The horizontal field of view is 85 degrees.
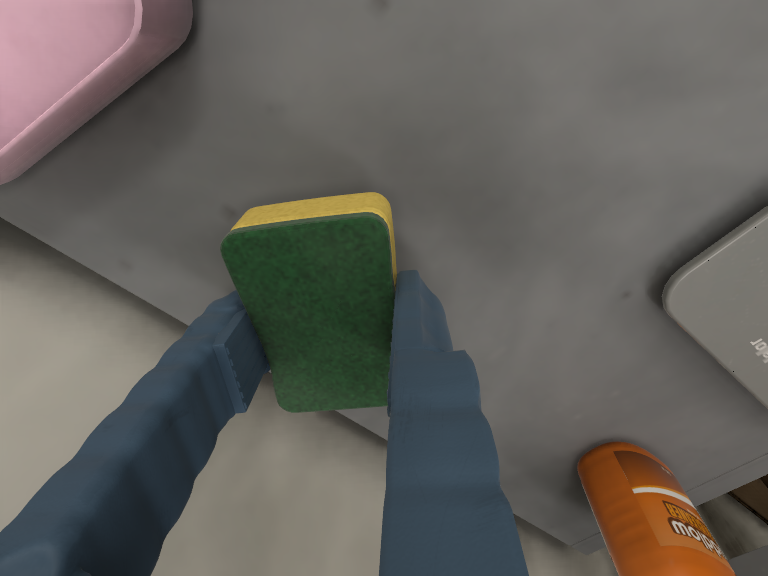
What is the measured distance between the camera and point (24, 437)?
181 millimetres

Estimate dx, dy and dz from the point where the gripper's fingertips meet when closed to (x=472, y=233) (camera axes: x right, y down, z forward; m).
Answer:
(0.039, -0.037, 0.027)

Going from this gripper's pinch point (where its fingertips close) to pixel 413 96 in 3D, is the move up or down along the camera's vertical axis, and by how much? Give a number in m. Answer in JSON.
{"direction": "up", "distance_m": 0.094}

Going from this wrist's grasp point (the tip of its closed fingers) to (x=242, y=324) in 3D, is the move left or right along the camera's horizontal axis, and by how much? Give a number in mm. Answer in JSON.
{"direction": "left", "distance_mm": 64}

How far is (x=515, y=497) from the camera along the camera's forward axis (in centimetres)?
33.9

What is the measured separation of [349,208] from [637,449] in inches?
10.66

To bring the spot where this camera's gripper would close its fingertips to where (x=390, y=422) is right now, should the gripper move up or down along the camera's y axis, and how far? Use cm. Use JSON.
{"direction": "down", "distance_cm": 2.1}

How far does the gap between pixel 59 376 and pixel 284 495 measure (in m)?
0.133

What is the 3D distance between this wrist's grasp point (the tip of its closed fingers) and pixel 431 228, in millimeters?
51

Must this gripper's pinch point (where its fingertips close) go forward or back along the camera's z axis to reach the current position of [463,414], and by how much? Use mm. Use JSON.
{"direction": "back", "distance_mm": 100}

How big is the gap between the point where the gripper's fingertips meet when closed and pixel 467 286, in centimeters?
6.0

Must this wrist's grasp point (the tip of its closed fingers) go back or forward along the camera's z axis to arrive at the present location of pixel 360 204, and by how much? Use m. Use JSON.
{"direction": "back", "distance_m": 0.031}

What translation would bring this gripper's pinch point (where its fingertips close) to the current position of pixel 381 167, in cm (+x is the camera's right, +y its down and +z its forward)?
(-0.9, -6.7, 1.1)

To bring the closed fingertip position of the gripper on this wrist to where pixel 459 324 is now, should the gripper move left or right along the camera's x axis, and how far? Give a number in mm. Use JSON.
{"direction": "right", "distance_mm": 38}

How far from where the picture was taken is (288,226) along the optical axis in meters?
0.153

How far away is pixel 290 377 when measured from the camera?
0.190 meters

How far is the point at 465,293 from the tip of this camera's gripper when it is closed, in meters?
0.061

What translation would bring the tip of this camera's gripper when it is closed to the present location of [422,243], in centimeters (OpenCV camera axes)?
(1.3, -3.3, 3.1)

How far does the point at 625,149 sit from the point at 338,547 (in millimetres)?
260

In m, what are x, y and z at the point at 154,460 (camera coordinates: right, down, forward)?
(-0.060, 0.045, 0.110)
